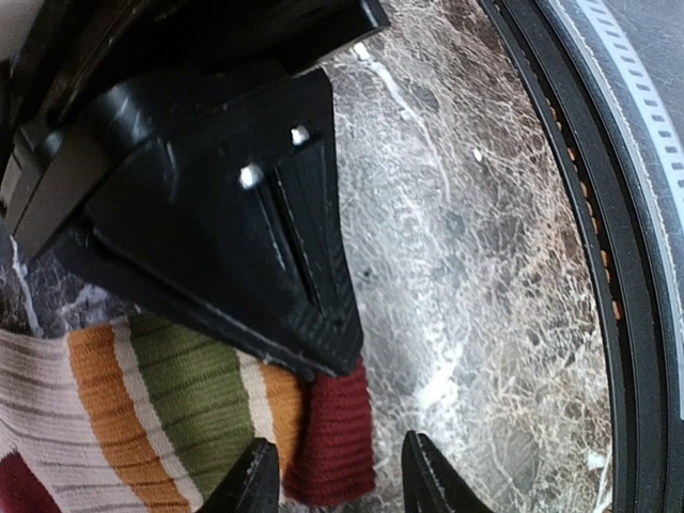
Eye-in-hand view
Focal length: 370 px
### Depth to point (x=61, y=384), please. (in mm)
96 mm

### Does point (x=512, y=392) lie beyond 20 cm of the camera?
no

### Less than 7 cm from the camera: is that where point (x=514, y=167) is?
no

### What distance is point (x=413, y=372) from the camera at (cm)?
11.8 cm

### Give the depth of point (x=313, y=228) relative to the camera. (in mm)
83 mm

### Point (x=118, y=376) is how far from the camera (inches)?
3.6 in

